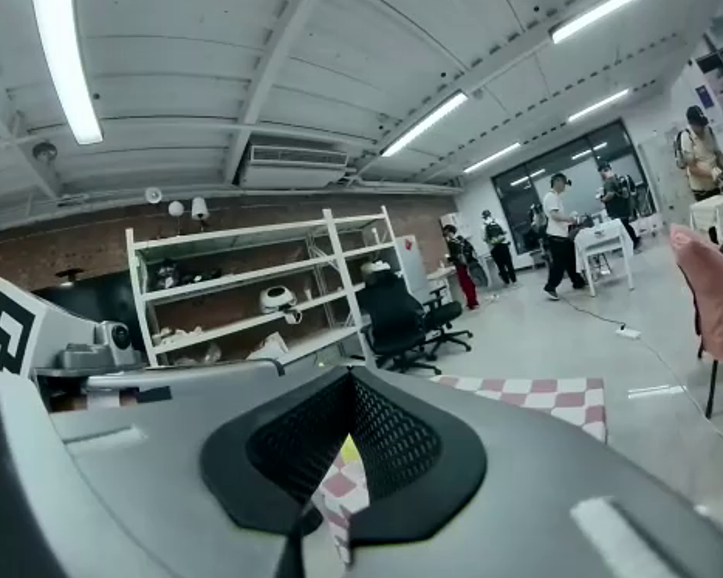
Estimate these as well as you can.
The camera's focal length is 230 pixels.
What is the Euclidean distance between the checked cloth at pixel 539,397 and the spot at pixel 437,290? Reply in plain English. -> The checked cloth at pixel 539,397 and the spot at pixel 437,290 sit about 2.37m from each other.
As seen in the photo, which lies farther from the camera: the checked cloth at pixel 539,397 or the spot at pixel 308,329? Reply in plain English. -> When the checked cloth at pixel 539,397 and the spot at pixel 308,329 are compared by camera distance, the farther is the spot at pixel 308,329.
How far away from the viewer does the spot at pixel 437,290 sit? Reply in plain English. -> Looking through the camera, the spot at pixel 437,290 is about 2.90m away.
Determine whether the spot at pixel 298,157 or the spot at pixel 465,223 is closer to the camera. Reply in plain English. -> Comparing the spot at pixel 298,157 with the spot at pixel 465,223, the nearer to the camera is the spot at pixel 298,157.
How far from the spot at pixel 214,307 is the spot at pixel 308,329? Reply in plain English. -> Measured point to point, the spot at pixel 308,329 and the spot at pixel 214,307 are 1.14m apart.
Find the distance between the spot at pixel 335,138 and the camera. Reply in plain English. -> The z-distance from the camera to the spot at pixel 335,138 is 2.28m.
